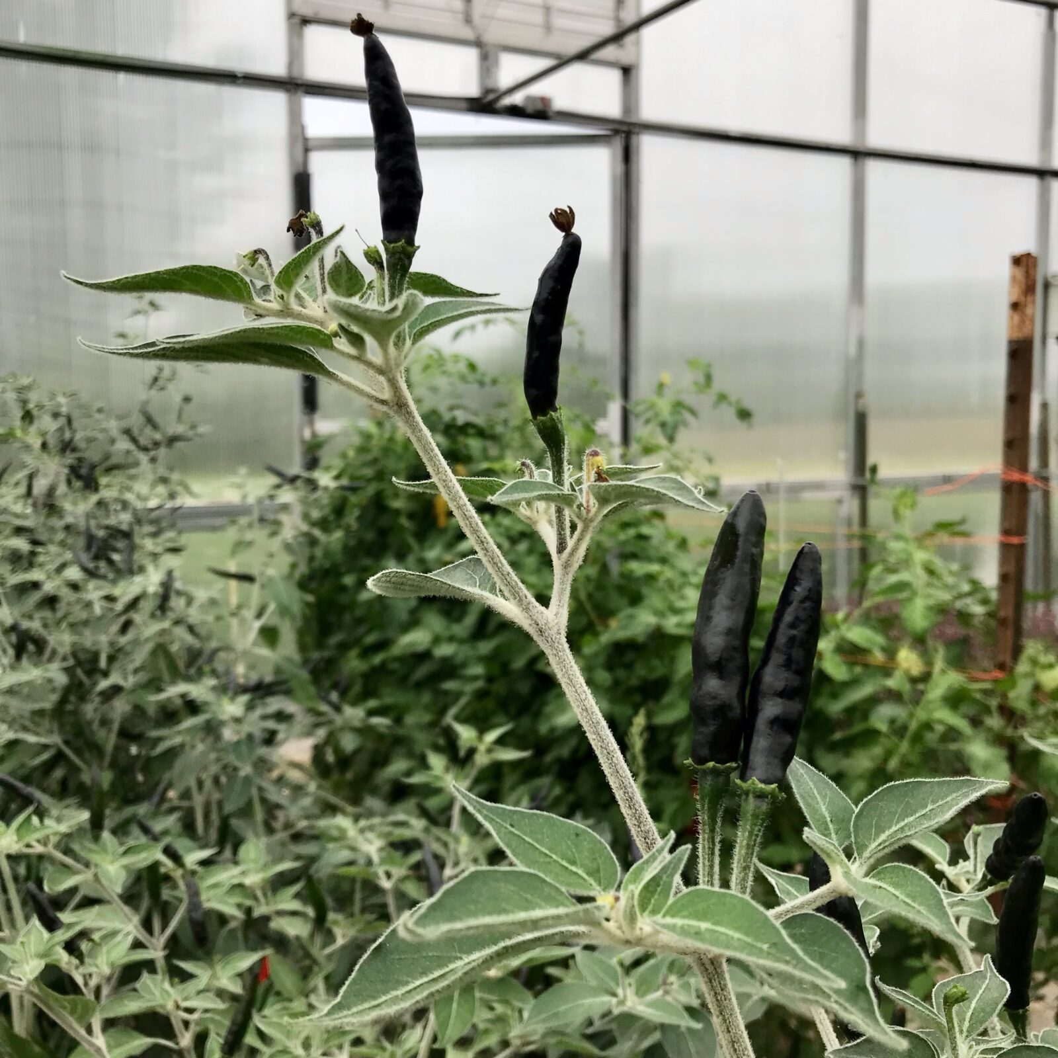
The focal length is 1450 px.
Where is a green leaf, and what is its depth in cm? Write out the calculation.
Pixel: (423, 971)
Edge pixels: (309, 1019), (576, 930)
Size in the image = √((576 - 309)² + (1019 - 930)²) = 281 px
True size ≈ 5.1 cm
Depth = focal length · true size / size in the image = 1450 · 5.1 / 281 = 26.3 cm
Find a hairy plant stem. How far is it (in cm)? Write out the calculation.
Pixel: (711, 821)
Edge pixels: (708, 885), (713, 765)
Size in the image = √((713 - 708)² + (885 - 765)²) = 120 px
True size ≈ 2.5 cm
Depth = focal length · true size / size in the image = 1450 · 2.5 / 120 = 30.2 cm
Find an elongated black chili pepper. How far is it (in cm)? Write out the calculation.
Pixel: (725, 634)
Edge pixels: (708, 763), (744, 494)
Size in the image = √((744 - 708)² + (763 - 494)²) = 271 px
True size ≈ 5.5 cm
Depth = focal length · true size / size in the image = 1450 · 5.5 / 271 = 29.4 cm
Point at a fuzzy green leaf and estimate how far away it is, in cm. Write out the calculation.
Pixel: (497, 904)
Edge pixels: (405, 920), (597, 904)
Size in the image = √((597 - 405)² + (920 - 904)²) = 193 px
True size ≈ 3.4 cm
Depth = focal length · true size / size in the image = 1450 · 3.4 / 193 = 25.5 cm
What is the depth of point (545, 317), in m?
0.32
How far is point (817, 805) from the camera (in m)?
0.32
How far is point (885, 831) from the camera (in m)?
0.30
